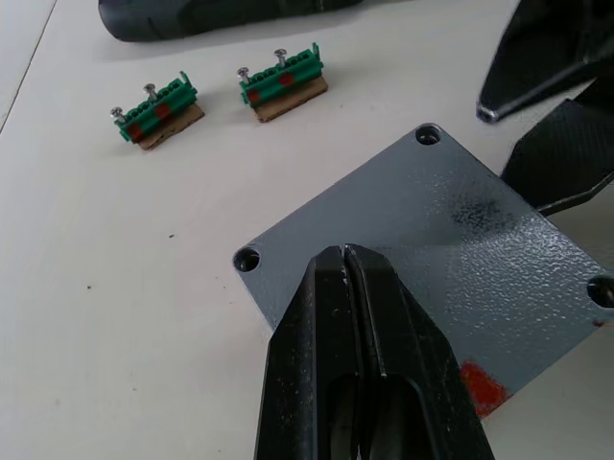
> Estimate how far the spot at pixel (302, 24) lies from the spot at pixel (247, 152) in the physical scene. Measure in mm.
Approximately 105 millimetres
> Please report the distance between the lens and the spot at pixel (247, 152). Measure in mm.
Approximately 206 millimetres
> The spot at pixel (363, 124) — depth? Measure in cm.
Approximately 20.3 centimetres
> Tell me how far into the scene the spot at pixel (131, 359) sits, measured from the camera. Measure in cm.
Approximately 16.4 centimetres
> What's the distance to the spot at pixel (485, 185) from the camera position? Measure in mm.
Approximately 112 millimetres
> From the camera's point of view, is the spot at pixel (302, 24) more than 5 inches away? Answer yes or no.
Yes
